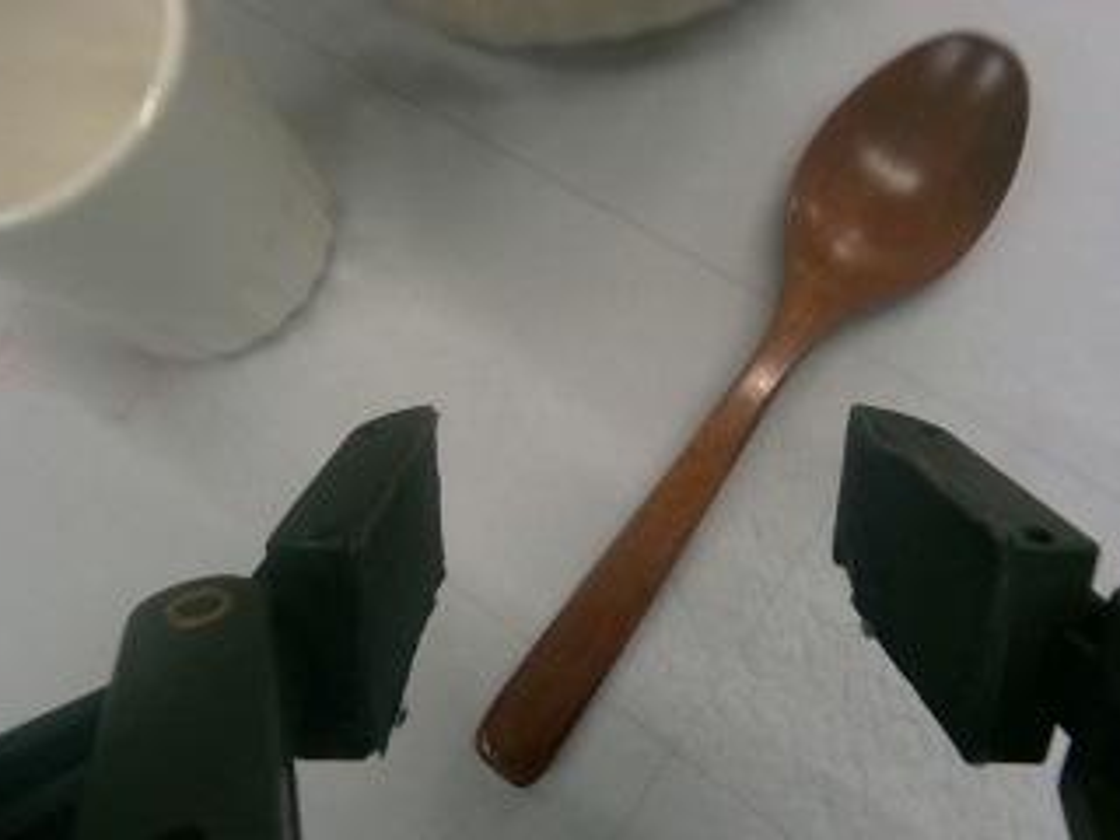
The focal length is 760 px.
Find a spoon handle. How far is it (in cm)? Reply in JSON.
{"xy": [551, 691], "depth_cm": 15.1}
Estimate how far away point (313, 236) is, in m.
0.175
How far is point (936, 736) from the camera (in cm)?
14.8
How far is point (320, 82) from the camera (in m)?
0.202
